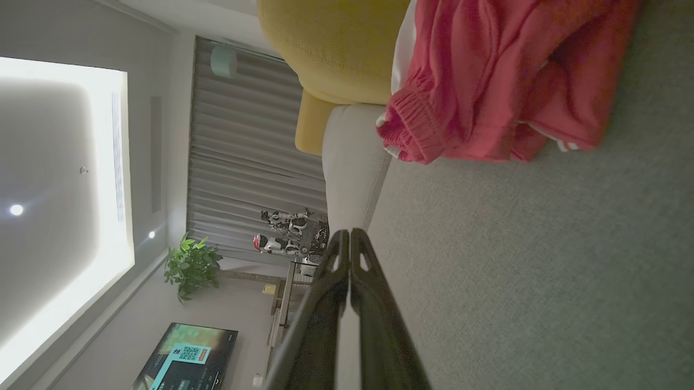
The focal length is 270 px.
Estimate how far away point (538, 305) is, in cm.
14.6
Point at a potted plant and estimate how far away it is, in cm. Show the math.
Pixel: (193, 259)
Endpoints: (181, 241), (202, 287)
Size in the image = √((202 - 181)² + (287 - 241)²) = 51 px
Physical size ≈ 69.4 cm
Distance from the camera = focal length · physical size / size in the image = 270 · 69.4 / 51 = 367.4 cm
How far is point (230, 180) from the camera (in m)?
3.90
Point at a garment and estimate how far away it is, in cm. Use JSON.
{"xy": [509, 85], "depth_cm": 12.9}
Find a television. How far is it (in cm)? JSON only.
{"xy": [188, 359], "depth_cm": 254.3}
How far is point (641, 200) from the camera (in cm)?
10.9
